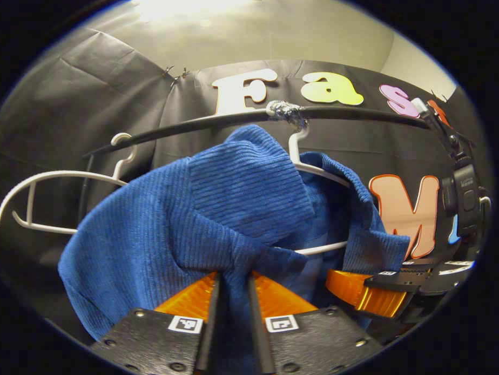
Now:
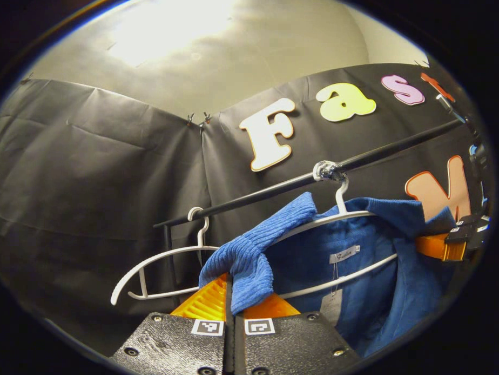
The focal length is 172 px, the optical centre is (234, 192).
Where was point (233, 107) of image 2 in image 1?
[214, 68]
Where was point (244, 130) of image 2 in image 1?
[215, 88]
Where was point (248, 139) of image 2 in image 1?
[215, 96]
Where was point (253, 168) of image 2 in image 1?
hidden
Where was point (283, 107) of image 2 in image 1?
[264, 76]
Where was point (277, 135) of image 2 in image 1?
[246, 97]
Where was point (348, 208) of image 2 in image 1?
[302, 159]
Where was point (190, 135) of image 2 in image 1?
[161, 83]
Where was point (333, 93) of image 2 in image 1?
[322, 79]
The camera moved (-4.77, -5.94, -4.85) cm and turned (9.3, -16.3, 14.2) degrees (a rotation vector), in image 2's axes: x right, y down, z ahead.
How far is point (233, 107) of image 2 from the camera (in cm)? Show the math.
In image 1: (214, 68)
Lens distortion: too large to triangulate
Depth: about 83.8 cm
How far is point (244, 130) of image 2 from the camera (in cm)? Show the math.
In image 1: (215, 88)
Lens distortion: too large to triangulate
Depth: about 71.1 cm
